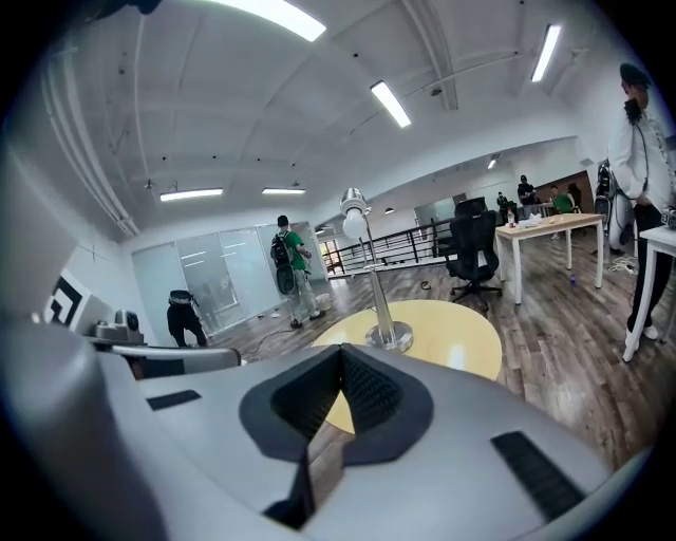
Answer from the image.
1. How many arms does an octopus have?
An octopus has eight arms.
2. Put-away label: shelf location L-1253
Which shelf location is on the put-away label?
The shelf location is L-1253.
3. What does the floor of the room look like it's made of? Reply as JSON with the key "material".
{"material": "wood or wood-look planks"}
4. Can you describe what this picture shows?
A fisheye view over a gripper's dark jaws shows a metal stand with a white bulb on a round yellow table, in a white-walled office with several people, desks and a black office chair.
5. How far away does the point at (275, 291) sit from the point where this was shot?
approximately 14.9 feet
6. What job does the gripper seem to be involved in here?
Possibly handling a light bulb
